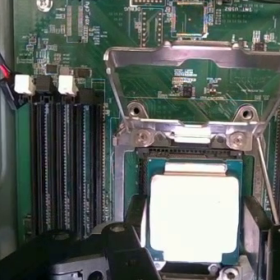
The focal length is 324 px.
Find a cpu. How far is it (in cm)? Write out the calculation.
Location: (194, 223)
Endpoints: (190, 162), (190, 263)
Apparent size = 263 - 162 = 101 px
True size ≈ 4.6 cm
Distance from the camera = focal length · true size / apparent size = 324 · 4.6 / 101 = 14.8 cm
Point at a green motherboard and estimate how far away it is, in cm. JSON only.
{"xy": [151, 18], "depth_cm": 16.1}
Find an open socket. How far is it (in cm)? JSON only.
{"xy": [187, 141], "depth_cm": 15.9}
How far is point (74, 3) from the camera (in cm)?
16.2
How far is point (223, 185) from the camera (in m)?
0.145
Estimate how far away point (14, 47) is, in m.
0.165
